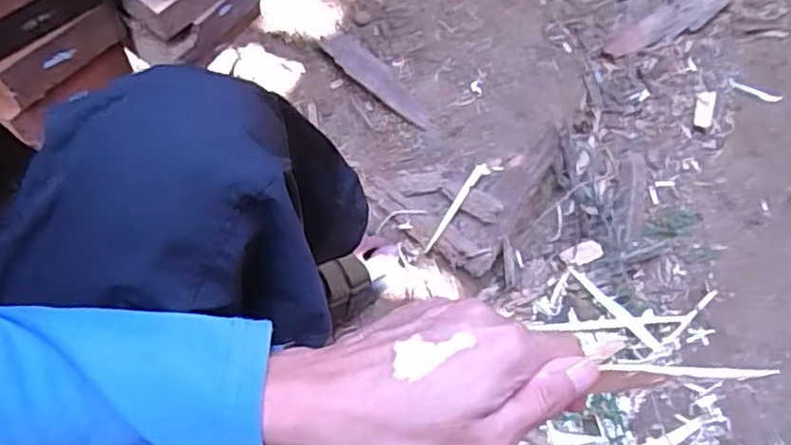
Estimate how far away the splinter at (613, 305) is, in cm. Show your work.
Endpoints: (570, 267), (661, 348)
Actual size ≈ 16.5 cm
Size in the image = √((661 - 570)² + (348 - 267)²) = 122 px
Focal length ≈ 670 px
Depth = focal length × actual size / size in the image = 670 × 16.5 / 122 = 90.6 cm
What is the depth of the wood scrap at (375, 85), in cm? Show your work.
Endpoints: (327, 36), (429, 126)
Actual size ≈ 19.1 cm
Size in the image = √((429 - 327)² + (126 - 36)²) = 136 px
Depth = focal length × actual size / size in the image = 670 × 19.1 / 136 = 94.1 cm
